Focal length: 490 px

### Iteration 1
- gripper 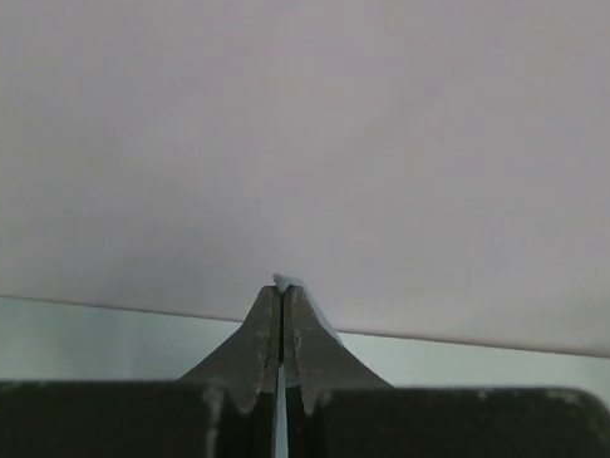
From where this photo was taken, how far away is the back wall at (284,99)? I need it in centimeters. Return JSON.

{"answer_cm": 16.4}

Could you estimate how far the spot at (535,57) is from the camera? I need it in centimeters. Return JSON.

{"answer_cm": 15.5}


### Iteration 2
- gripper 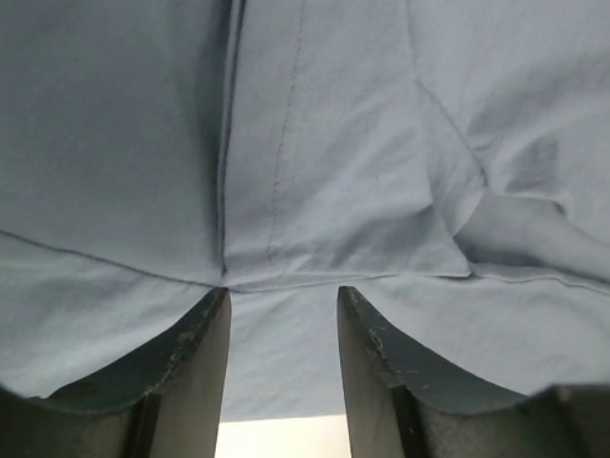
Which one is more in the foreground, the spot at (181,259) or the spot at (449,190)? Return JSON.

{"answer": "spot at (181,259)"}


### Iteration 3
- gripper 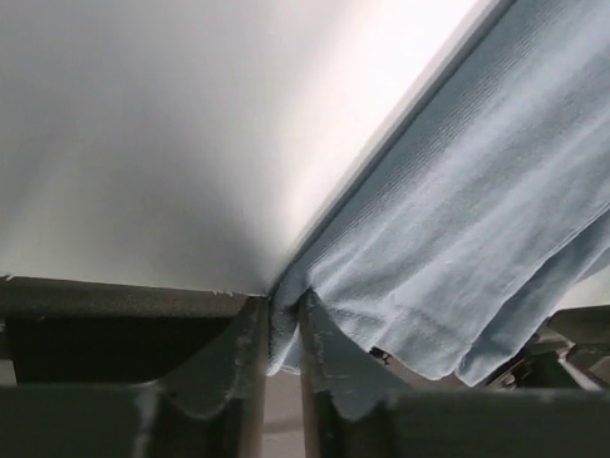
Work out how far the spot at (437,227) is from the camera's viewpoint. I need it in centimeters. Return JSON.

{"answer_cm": 15.5}

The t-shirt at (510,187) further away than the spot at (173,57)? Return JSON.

{"answer": true}

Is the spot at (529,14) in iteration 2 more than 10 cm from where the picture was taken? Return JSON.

{"answer": true}

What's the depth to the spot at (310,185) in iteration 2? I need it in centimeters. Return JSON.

{"answer_cm": 18.0}

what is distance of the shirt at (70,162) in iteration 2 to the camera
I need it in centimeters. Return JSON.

{"answer_cm": 13.7}

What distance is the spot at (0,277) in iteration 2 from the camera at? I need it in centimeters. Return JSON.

{"answer_cm": 14.4}

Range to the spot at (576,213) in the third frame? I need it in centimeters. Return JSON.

{"answer_cm": 19.5}

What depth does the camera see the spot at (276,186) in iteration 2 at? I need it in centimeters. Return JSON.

{"answer_cm": 17.4}

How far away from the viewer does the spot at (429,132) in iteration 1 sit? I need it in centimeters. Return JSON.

{"answer_cm": 18.3}

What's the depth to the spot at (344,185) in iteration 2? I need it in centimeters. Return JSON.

{"answer_cm": 18.7}

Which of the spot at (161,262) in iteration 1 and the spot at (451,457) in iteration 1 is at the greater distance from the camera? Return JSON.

{"answer": "spot at (161,262) in iteration 1"}

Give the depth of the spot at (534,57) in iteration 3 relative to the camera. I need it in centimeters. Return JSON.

{"answer_cm": 11.7}

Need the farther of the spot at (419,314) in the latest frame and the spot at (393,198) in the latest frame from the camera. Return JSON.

{"answer": "spot at (419,314) in the latest frame"}

